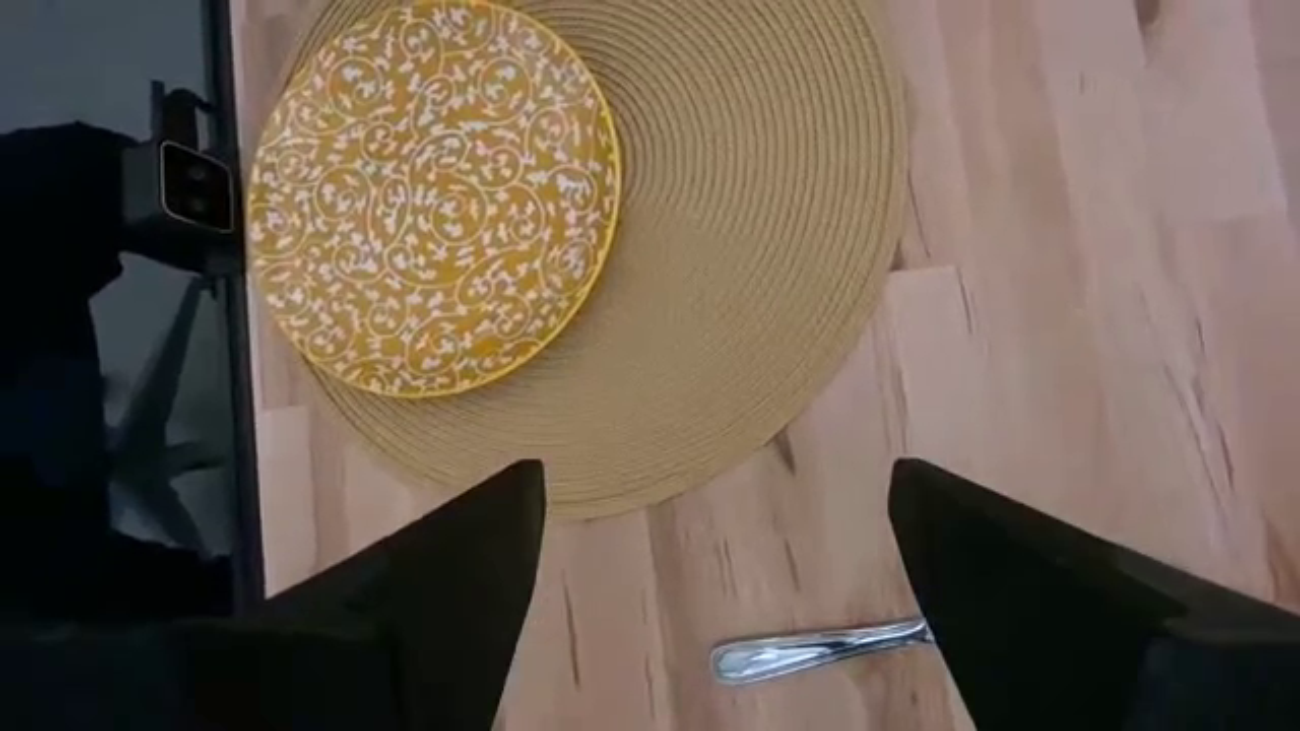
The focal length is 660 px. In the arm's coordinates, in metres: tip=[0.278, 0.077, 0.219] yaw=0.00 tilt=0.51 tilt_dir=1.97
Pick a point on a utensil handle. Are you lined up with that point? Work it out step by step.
Utensil handle: pixel (825, 650)
Where the gripper would land: (773, 454)
Gap right in the image: about 0.023 m
Gap up in the image: about -0.095 m
Image right, in the arm's axes = (cos(yaw), sin(yaw)) = (cos(0.00), sin(0.00)) = (1.000, 0.000)
Image up, in the arm's axes = (-sin(yaw), cos(yaw)) = (0.000, 1.000)
Move = gap right * image right + gap up * image up = 0.023 * (1.000, 0.000) + (-0.095) * (0.000, 1.000) = (0.023, -0.095) m
New position = tip + move = (0.278, 0.077) + (0.023, -0.095) = (0.301, -0.018) m
Distance to move = sqrt(0.023^2 + (-0.095)^2) = 0.098 m
Lined up (within 0.02 m)? 0.098 >= 0.02, so no
